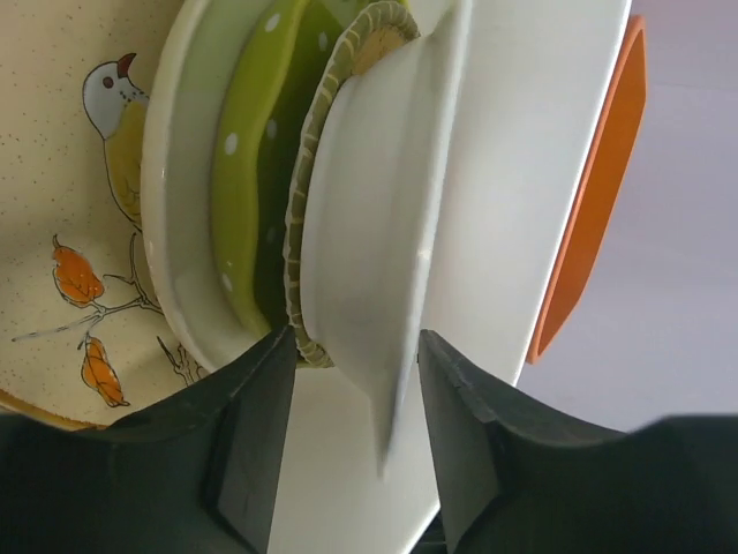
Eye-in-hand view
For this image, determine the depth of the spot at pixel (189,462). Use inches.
I'd say 2.4in.

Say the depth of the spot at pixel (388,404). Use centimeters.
Depth: 13.7cm.

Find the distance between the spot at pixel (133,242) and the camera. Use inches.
It's 6.6in away.

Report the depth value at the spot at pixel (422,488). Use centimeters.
It's about 21.3cm away.

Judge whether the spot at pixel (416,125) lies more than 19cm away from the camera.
nope

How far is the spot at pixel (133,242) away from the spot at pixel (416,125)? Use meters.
I get 0.114m.

